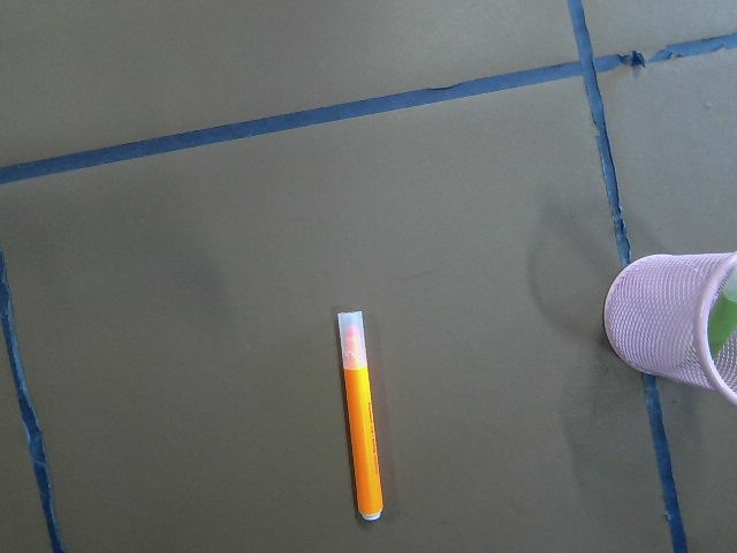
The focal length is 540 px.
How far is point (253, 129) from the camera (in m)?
0.346
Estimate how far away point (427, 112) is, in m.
0.354
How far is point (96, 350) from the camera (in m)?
0.337
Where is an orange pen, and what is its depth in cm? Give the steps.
Location: (366, 475)
Opposite edges: (349, 312), (372, 519)
Span in the image = √((372 − 349)² + (519 − 312)²) = 208 px
Physical span ≈ 13.3 cm
Depth = focal length × physical span / span in the image = 540 × 13.3 / 208 = 34.5 cm
